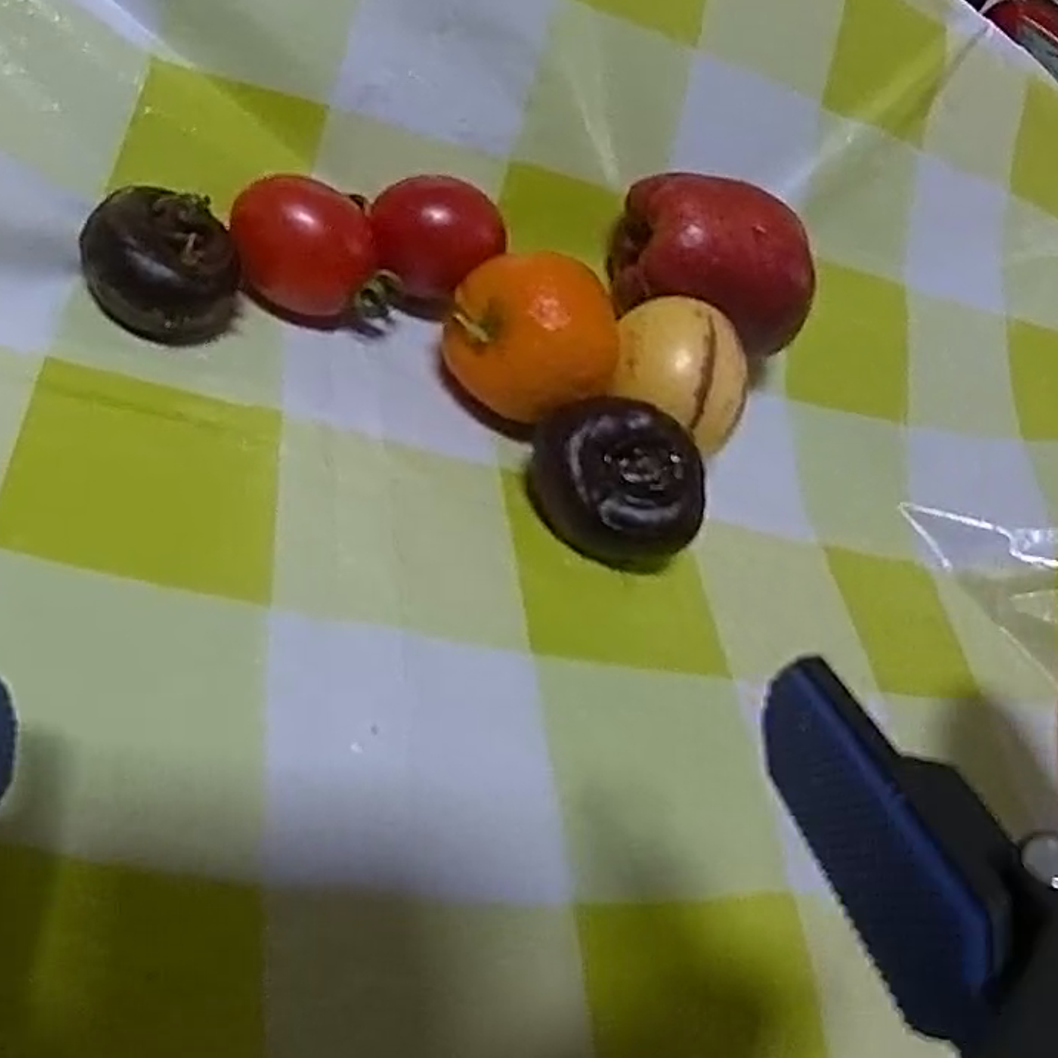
If the dark mangosteen at (160, 262) is dragged toward the pale striped fruit at (684, 358), which side of the dark mangosteen at (160, 262) trails, right or left? left
If a person looks straight into the lens, is the dark mangosteen at (160, 262) on their right side relative to the red wax apple at (717, 254)? yes
Sliding the camera sideways to centre the red wax apple at (717, 254), which way should it move, left or right? right
